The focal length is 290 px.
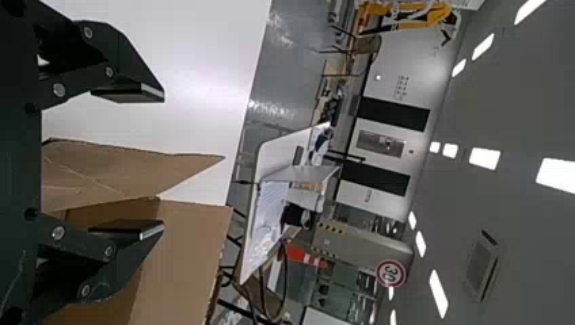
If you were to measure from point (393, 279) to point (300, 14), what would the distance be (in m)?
4.05

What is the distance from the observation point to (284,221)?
5.184ft

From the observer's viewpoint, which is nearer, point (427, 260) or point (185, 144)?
point (185, 144)

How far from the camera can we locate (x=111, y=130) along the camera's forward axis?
1.048 feet

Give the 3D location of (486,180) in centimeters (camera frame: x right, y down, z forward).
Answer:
(297.1, 29.1, 436.1)

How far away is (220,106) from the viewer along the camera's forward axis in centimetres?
51.0

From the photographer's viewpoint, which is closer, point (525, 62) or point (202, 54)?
point (202, 54)

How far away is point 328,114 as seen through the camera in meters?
5.54

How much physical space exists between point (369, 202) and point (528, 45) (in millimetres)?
6399

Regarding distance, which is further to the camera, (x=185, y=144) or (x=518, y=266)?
(x=518, y=266)

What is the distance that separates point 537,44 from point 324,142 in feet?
13.72

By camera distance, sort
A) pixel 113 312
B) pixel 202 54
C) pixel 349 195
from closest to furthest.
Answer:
pixel 113 312, pixel 202 54, pixel 349 195

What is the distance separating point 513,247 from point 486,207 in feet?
3.48

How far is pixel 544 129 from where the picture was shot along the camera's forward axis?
127.08 inches

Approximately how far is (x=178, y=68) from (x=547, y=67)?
4.71 m

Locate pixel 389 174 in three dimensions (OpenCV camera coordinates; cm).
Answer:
(333.8, 41.2, 959.4)

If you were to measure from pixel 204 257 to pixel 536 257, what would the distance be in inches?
137.75

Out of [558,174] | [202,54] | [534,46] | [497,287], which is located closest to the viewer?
[202,54]

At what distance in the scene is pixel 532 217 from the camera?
2961 mm

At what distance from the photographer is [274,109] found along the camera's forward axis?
311.2 centimetres

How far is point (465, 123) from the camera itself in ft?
20.53

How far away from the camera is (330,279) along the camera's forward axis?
10536 mm

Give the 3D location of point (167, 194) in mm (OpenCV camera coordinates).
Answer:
(-180, 49, 437)
